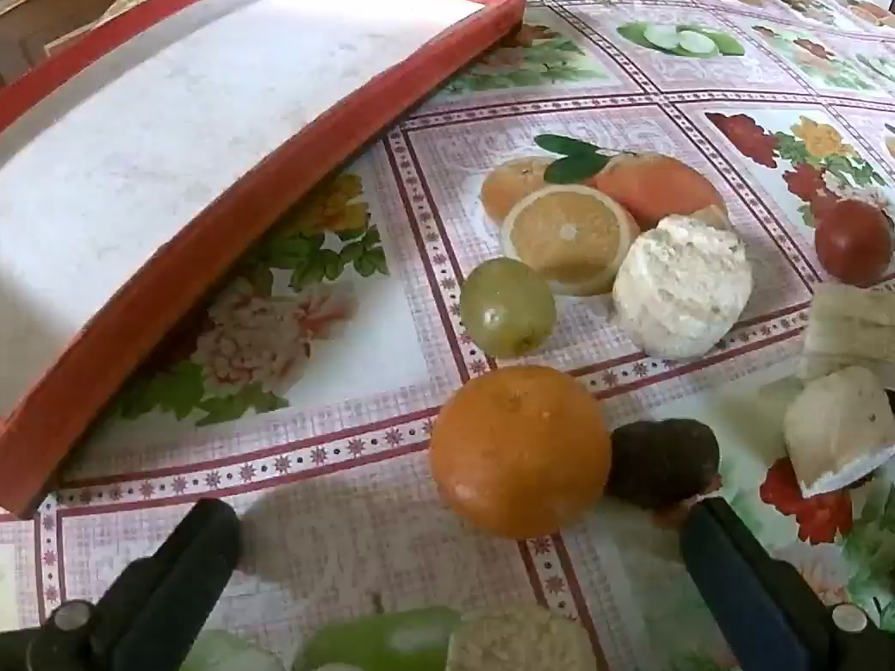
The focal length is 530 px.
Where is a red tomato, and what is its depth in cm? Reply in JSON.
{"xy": [852, 241], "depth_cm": 13.5}
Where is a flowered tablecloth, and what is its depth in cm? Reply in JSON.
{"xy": [312, 531], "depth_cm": 10.9}
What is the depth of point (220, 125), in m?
0.181
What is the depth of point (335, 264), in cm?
15.1
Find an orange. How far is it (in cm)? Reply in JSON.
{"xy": [519, 450], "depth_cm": 9.0}
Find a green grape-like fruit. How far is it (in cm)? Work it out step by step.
Pixel: (506, 305)
Endpoints: (470, 272), (542, 344)
Apparent size = √((542 − 470)² + (344 − 272)²) = 102 px
Actual size ≈ 2.5 cm
Distance = focal length × actual size ÷ apparent size = 530 × 2.5 ÷ 102 = 13.0 cm
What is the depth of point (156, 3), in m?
0.223
